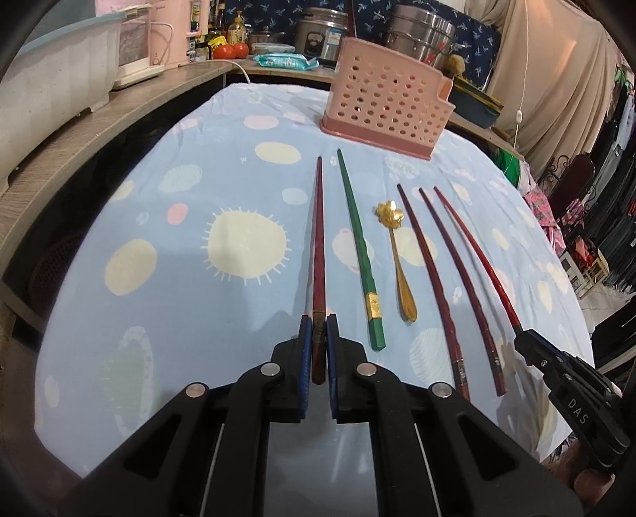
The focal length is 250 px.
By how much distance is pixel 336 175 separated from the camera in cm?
25.3

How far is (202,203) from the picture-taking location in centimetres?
19.0

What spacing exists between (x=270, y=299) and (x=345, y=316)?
0.05 metres

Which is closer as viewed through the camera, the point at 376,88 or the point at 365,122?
the point at 376,88

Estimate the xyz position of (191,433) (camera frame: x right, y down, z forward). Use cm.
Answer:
(-3.3, 4.5, 4.4)

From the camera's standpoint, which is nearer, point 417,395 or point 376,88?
point 417,395

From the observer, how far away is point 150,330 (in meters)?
0.12

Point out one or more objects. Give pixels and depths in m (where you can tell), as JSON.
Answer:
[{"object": "blue patterned tablecloth", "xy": [198, 198], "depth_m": 0.192}, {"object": "wooden shelf", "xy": [80, 135]}, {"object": "white bin", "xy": [52, 75]}, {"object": "flower-shaped bowl", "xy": [390, 212], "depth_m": 0.214}, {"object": "green chopstick", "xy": [357, 247], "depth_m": 0.194}, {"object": "pink perforated basket", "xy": [381, 99], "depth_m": 0.273}]

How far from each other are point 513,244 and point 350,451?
1.069 feet

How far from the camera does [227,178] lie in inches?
8.48

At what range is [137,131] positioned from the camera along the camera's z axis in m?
0.37

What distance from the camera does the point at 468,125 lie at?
62.7 cm

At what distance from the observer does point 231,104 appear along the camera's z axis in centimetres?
33.8

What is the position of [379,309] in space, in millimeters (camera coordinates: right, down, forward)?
(41, 35, 160)

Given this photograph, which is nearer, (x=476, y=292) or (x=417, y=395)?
(x=417, y=395)

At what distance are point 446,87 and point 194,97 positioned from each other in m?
0.51

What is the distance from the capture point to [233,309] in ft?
0.47

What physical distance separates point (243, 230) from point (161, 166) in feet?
0.46
